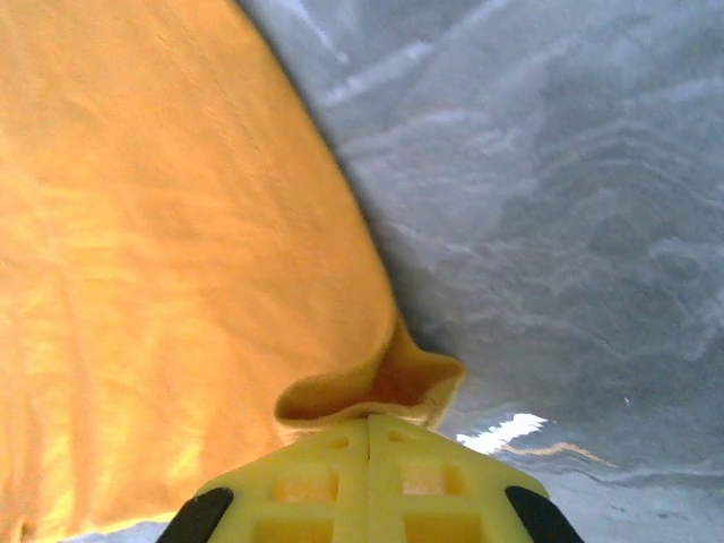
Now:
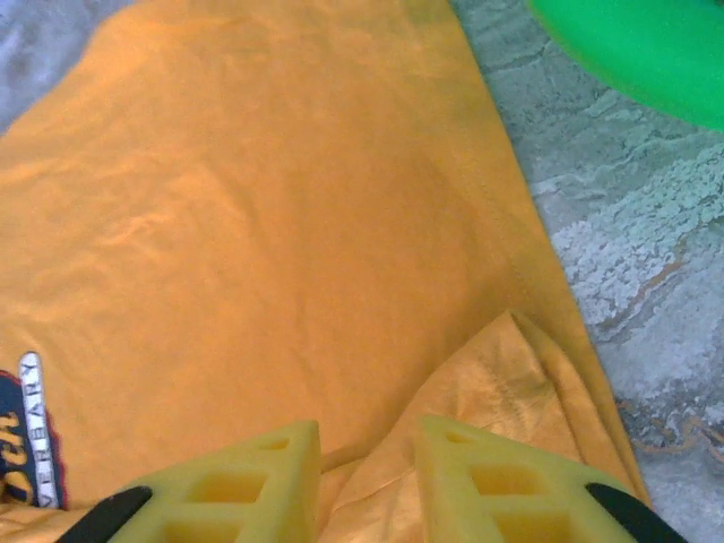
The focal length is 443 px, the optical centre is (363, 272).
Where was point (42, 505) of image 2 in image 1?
out of view
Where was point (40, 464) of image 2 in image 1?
out of view
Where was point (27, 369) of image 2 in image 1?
out of view
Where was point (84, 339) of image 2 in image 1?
out of view
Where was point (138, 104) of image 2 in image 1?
out of view
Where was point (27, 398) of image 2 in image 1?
out of view
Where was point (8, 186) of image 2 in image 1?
out of view
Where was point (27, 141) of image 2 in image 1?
out of view
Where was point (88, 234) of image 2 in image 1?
out of view
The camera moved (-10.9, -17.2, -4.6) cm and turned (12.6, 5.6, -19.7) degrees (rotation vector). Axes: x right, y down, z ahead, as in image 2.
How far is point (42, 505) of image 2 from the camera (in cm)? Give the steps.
Match in image 1: out of view, so can't triangulate
Estimated depth: about 29.1 cm
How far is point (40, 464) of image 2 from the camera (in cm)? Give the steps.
Match in image 1: out of view, so can't triangulate
Estimated depth: about 29.5 cm
